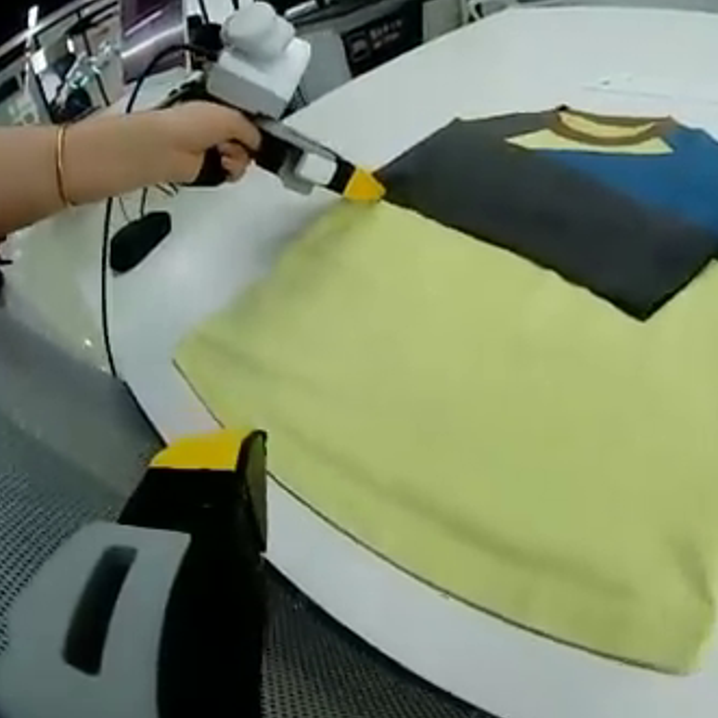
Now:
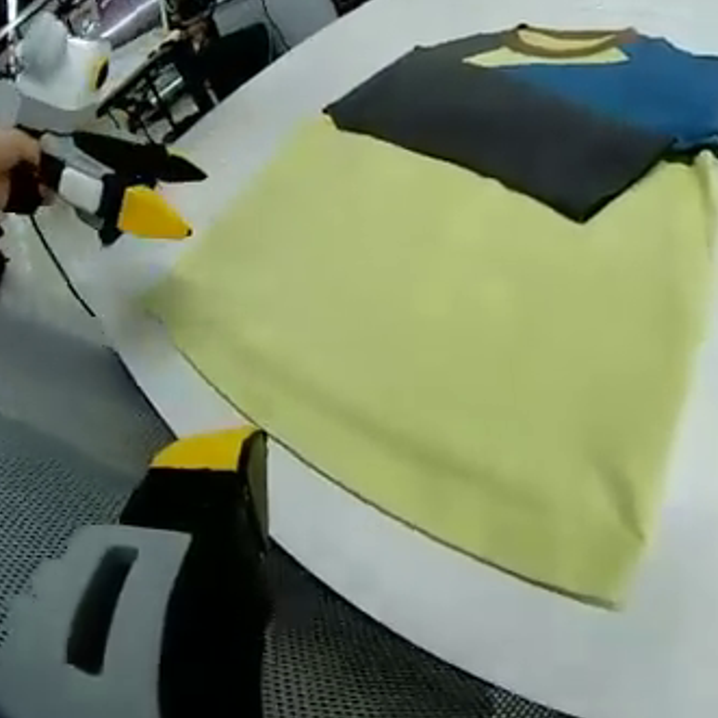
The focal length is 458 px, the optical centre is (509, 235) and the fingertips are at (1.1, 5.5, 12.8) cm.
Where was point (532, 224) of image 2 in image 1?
[591, 317]
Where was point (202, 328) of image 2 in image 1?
[232, 388]
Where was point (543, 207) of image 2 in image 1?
[602, 301]
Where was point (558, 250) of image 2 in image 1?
[618, 345]
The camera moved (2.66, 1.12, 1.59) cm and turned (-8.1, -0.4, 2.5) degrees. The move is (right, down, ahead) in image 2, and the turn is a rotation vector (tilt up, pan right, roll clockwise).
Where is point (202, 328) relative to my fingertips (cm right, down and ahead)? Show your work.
In image 1: (232, 388)
Lens distortion: too large to triangulate
Depth by eye ≈ 26.3 cm
Right of the camera ≈ -21.4 cm
Down from the camera ≈ 6.5 cm
From the fingertips = (right, down, depth) - fingertips = (-21.4, 6.5, 26.3) - (1.1, 5.5, 12.8) = (-22.5, 1.0, 13.5) cm
Is that point where the fingertips would close? no
